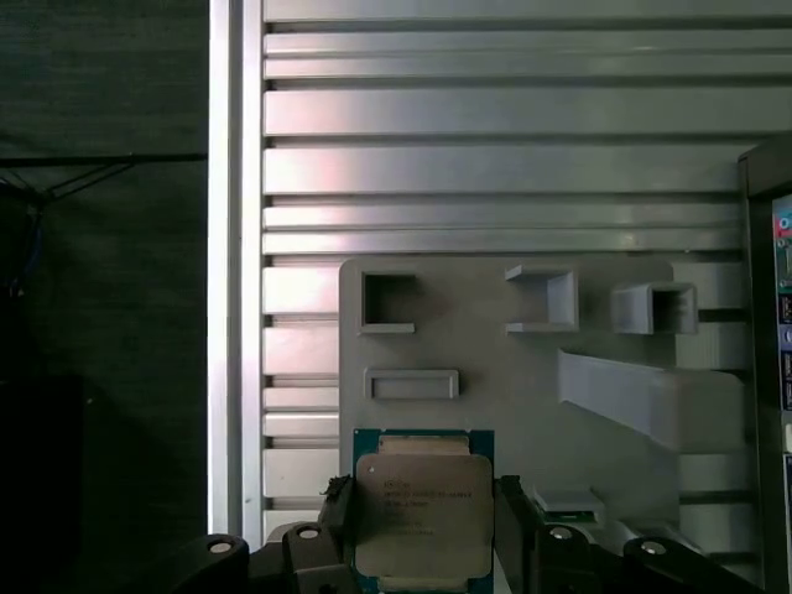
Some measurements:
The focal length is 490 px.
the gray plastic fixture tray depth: 32 centimeters.
